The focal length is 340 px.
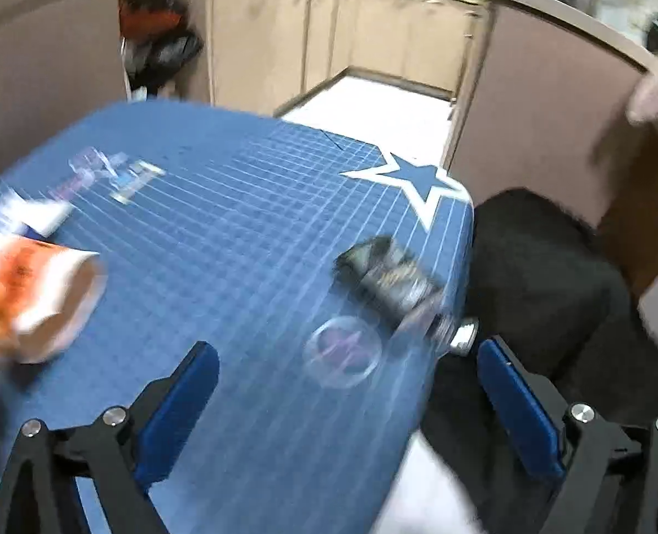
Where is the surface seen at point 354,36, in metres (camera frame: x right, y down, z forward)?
(0.157, -1.630, 1.976)

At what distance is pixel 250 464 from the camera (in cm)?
14.9

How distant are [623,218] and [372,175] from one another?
80.6 centimetres

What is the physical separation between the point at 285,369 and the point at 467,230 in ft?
0.678

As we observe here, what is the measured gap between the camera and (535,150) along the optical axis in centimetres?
72.2

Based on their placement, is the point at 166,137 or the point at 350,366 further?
the point at 166,137

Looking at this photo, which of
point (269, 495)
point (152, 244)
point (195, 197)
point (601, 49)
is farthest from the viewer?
point (601, 49)

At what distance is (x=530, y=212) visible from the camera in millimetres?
664

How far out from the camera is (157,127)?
0.383 meters

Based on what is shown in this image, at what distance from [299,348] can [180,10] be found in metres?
1.114

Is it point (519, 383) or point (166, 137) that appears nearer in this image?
point (519, 383)

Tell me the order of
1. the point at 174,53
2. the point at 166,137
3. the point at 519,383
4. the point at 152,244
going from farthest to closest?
the point at 174,53 > the point at 166,137 > the point at 152,244 > the point at 519,383

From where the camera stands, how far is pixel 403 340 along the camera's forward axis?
0.680 ft

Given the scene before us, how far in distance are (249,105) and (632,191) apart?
140.3 cm

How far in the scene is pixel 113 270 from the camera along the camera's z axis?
223mm

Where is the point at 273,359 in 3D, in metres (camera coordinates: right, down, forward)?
(-0.033, 0.055, 0.192)

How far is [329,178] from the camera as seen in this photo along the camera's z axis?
31.9cm

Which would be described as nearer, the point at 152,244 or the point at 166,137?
the point at 152,244

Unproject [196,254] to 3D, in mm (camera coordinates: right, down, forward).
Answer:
(-101, -9, 241)

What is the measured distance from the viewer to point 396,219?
286 mm

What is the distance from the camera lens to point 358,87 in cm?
202.7

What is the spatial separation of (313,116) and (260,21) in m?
0.656

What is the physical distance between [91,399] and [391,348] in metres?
0.194
